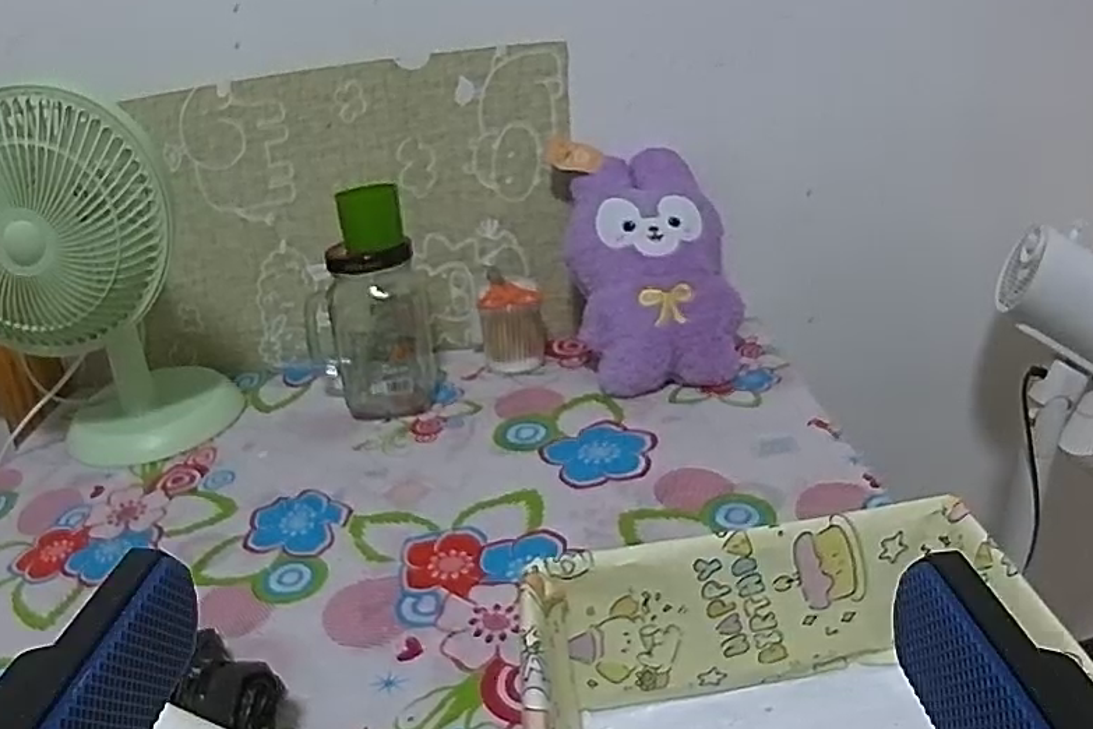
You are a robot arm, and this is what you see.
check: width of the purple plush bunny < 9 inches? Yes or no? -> Yes.
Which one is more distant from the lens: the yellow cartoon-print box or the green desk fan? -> The green desk fan.
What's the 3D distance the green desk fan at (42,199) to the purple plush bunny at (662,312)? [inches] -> 19.1 inches.
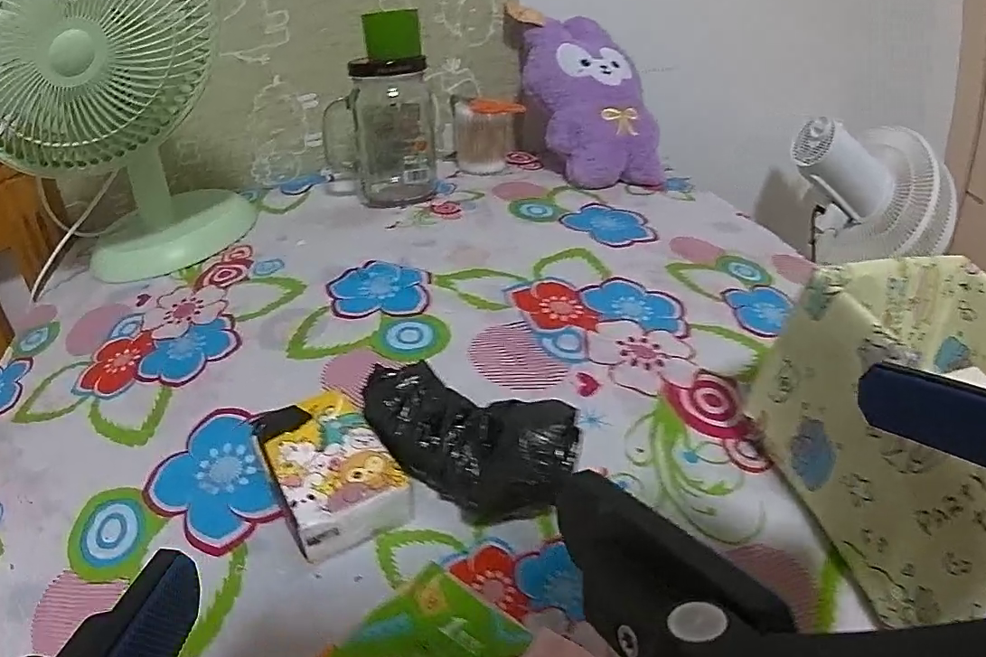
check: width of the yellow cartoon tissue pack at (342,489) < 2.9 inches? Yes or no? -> Yes.
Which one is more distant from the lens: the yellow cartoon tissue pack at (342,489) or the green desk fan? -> The green desk fan.
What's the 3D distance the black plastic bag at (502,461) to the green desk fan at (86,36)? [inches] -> 14.7 inches.
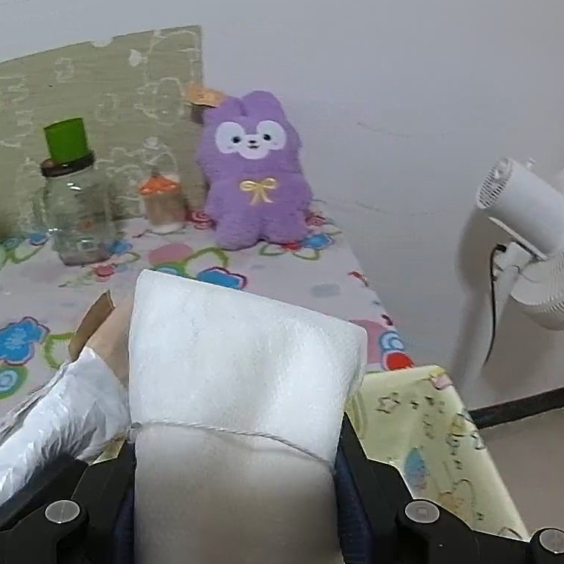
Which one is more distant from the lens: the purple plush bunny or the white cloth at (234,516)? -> The purple plush bunny.
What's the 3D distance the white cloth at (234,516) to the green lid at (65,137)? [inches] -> 20.4 inches.
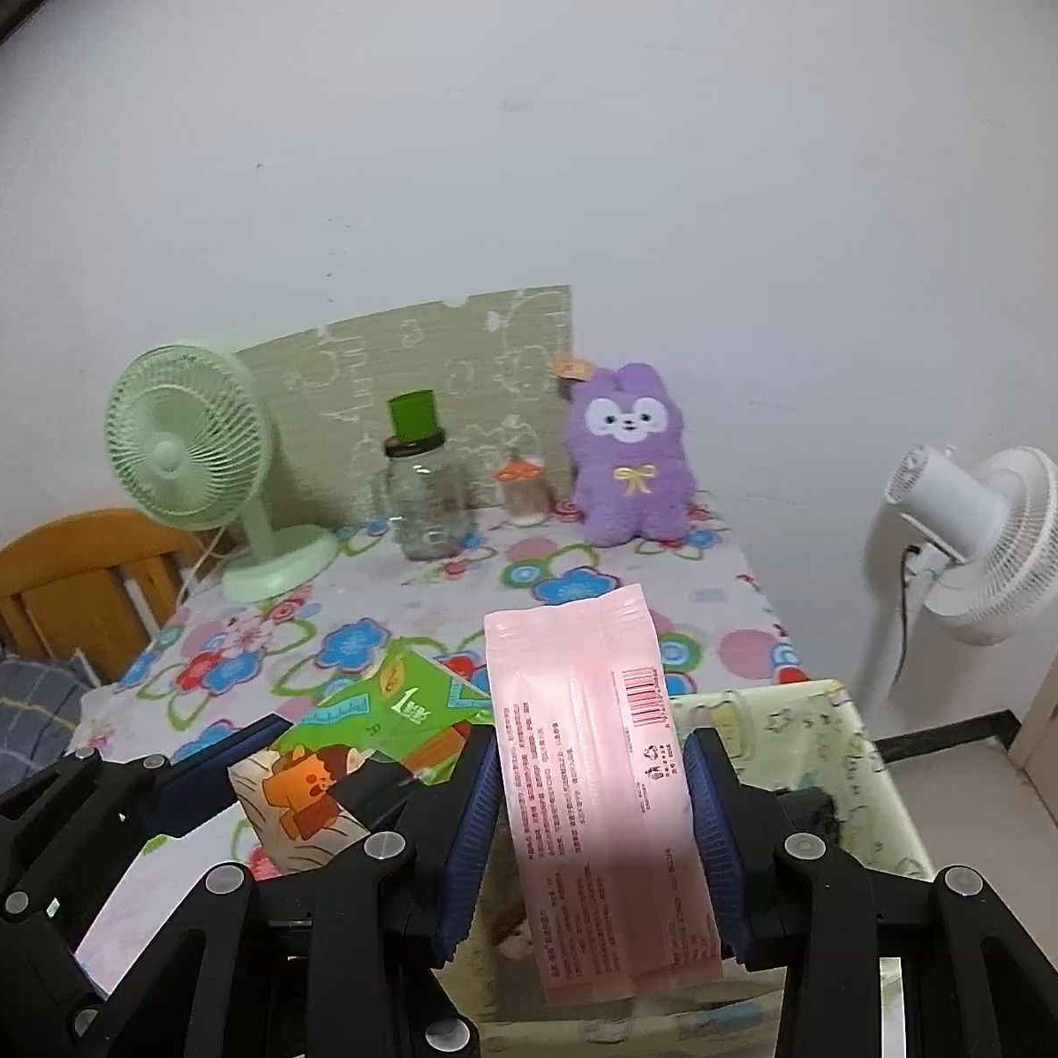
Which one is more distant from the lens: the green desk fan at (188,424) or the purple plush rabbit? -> The purple plush rabbit.
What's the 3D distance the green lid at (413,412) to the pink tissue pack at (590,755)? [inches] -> 19.9 inches.
